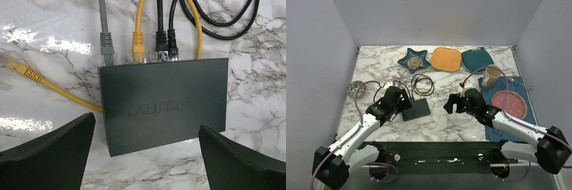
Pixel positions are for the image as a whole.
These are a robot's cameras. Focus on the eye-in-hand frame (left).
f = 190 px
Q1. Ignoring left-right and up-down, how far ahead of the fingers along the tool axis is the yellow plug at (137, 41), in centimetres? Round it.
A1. ~10 centimetres

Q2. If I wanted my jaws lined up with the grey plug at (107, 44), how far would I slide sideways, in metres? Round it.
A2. left: 0.04 metres

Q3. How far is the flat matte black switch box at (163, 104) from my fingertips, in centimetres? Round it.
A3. ~8 centimetres

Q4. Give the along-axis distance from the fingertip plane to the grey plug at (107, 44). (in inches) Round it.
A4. ~4 inches

